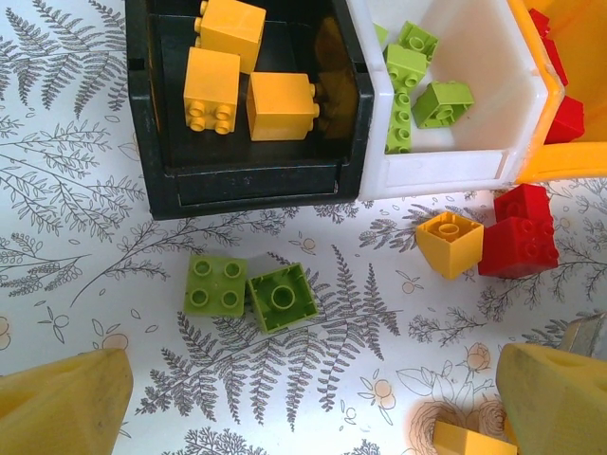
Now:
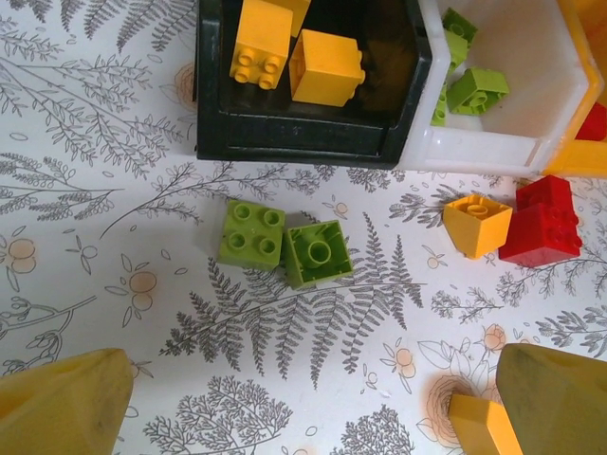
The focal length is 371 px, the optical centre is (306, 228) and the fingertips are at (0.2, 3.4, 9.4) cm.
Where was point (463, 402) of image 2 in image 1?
[445, 430]
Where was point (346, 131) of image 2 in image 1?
[299, 173]
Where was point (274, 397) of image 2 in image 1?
[252, 444]
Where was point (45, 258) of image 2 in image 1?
[19, 333]
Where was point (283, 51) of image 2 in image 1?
[231, 99]
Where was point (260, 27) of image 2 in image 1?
[206, 78]
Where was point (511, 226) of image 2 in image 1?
[485, 242]
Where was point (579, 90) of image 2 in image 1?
[538, 99]
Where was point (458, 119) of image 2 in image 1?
[426, 135]
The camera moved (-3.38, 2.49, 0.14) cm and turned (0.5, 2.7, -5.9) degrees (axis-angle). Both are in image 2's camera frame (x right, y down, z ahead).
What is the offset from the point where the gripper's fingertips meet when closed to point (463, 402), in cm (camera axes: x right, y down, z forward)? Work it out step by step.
Match in image 1: (445, 430)
Lens distortion: small
Corrected for the turn = (445, 430) rotated by (-0.5, -2.7, 5.9) degrees = (405, 443)
Parallax in x = 405 - 463 = -58 px
Pixels from centre = 405 - 306 = 99 px
Depth = (focal length * move right - pixels from centre * move ahead) / parallax = (371 * (-3.38) - 99 * 0.14) / (-58) = (-1253.98 - 13.86) / (-58) = -1267.84 / (-58) = 21.9 cm
Right of the camera ~ 9.4 cm
Down from the camera ~ 10.5 cm
Offset = (right, down, depth) - fingertips = (9.4, 10.5, 21.9) - (0.2, 3.4, 9.4) = (9.2, 7.1, 12.5) cm
Would closing now pinch that exact spot? no
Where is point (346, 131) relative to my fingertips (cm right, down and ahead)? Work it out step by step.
Match in image 1: (299, 173)
Lens distortion: small
Corrected for the turn = (299, 173) rotated by (-0.5, -2.7, 5.9) degrees = (287, 175)
Parallax in x = 287 - 346 = -59 px
Pixels from centre = 287 - 306 = -19 px
Depth = (focal length * move right - pixels from centre * move ahead) / parallax = (371 * (-3.38) - (-19) * 0.14) / (-59) = (-1253.98 - (-2.66)) / (-59) = -1251.32 / (-59) = 21.2 cm
Right of the camera = (x - centre x) * depth / focal length = (346 - 306) * 21.2 / 371 = 2.3 cm
Down from the camera = (y - centre y) * depth / focal length = (131 - 228) * 21.2 / 371 = -5.5 cm
Offset = (right, down, depth) - fingertips = (2.3, -5.5, 21.2) - (0.2, 3.4, 9.4) = (2.1, -8.9, 11.8) cm
Would closing now pinch that exact spot? no
